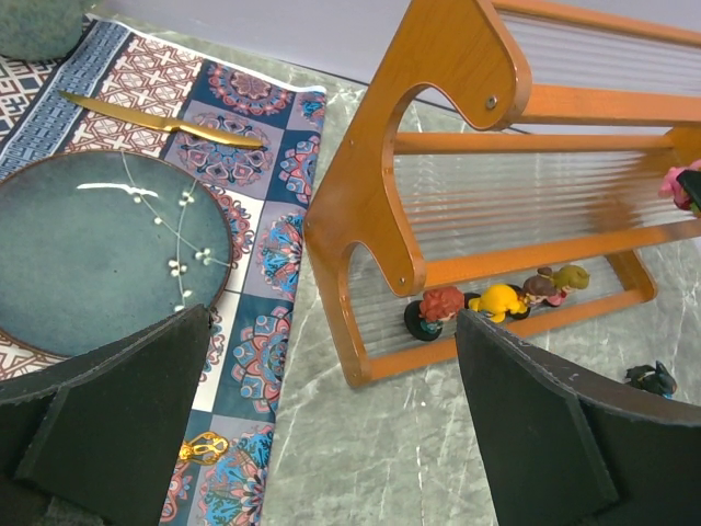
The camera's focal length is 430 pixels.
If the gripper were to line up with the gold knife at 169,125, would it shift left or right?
Easy: left.

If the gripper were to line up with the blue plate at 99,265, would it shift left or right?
Easy: left.

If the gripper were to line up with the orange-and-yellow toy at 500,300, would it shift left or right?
Easy: right.

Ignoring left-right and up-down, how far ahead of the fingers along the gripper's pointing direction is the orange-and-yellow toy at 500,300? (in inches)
It's 7.0in.

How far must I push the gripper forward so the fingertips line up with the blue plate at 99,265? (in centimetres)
16.1cm.

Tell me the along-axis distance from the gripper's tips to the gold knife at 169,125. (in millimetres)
Close to 346mm.

